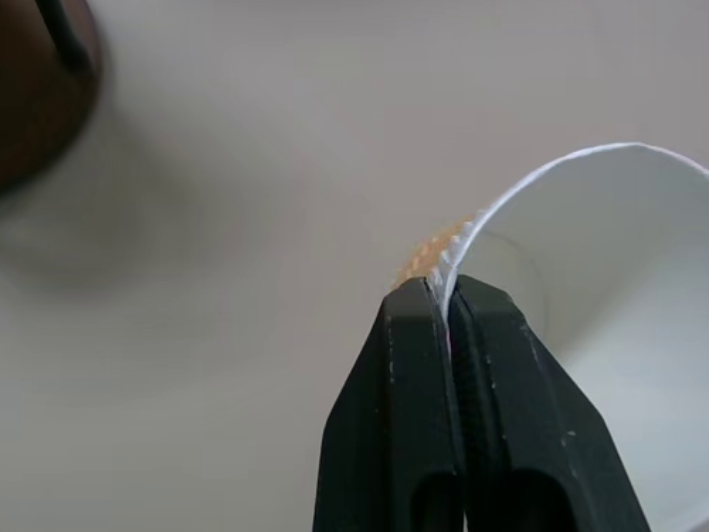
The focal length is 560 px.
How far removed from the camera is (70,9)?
7.66 inches

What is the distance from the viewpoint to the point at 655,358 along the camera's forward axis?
12.5cm

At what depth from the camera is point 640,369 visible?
0.129 metres

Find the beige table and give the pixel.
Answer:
(356, 67)

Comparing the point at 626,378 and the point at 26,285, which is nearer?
the point at 626,378

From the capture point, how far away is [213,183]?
20.1cm

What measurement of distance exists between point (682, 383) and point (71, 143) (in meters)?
0.193

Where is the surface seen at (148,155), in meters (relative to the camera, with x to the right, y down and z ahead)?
(-0.072, -0.039, 0.197)

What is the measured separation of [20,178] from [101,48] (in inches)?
2.17

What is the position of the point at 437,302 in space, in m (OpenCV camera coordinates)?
(0.012, 0.005, 0.082)

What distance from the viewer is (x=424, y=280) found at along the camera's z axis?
9.3cm

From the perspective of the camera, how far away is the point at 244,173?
0.205 metres

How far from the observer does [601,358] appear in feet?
0.466

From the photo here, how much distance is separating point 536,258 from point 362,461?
110 mm

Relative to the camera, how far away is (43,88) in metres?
0.185

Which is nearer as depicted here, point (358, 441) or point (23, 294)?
point (358, 441)

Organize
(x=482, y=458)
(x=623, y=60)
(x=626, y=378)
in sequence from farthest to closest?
(x=623, y=60) → (x=626, y=378) → (x=482, y=458)

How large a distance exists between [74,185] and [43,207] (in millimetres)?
12

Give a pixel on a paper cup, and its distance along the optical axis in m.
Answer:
(655, 322), 0.126 m
